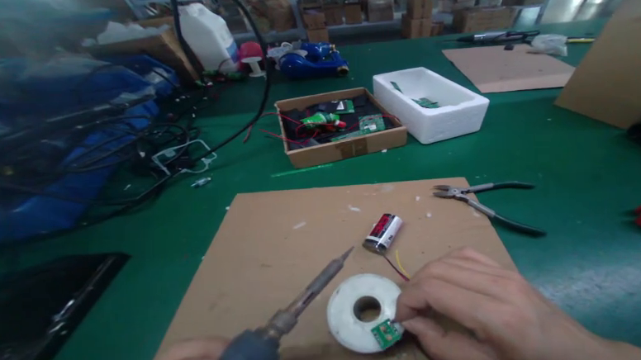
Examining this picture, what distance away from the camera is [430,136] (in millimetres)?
383

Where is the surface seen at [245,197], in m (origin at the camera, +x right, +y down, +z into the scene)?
(-0.100, 0.029, 0.392)

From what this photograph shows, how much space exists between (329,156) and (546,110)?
17.09 inches

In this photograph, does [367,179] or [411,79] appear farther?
[411,79]

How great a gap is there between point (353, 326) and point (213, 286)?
16.6 cm

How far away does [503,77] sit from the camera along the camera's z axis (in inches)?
20.84

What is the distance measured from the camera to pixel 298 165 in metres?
0.403

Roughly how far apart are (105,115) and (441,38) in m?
1.002

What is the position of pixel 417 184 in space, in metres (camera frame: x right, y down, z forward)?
(0.131, 0.009, 0.337)

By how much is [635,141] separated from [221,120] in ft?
2.556

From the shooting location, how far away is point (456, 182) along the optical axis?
323 mm

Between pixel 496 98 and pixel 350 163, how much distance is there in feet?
1.272

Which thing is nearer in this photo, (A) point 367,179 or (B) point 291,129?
(A) point 367,179

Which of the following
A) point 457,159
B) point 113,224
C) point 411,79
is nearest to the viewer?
point 457,159

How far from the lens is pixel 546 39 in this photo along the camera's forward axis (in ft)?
1.919

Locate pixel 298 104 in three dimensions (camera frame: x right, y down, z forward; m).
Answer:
(-0.043, -0.199, 0.509)

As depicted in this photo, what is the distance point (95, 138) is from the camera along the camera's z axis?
463 millimetres

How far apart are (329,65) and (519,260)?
697 millimetres

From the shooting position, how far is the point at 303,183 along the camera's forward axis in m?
0.400

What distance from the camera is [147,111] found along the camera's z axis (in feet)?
1.995

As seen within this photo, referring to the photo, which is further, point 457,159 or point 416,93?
point 416,93

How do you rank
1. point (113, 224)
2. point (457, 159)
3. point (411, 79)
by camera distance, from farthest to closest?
point (411, 79) > point (113, 224) > point (457, 159)

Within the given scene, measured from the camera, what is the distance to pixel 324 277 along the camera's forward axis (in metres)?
0.168
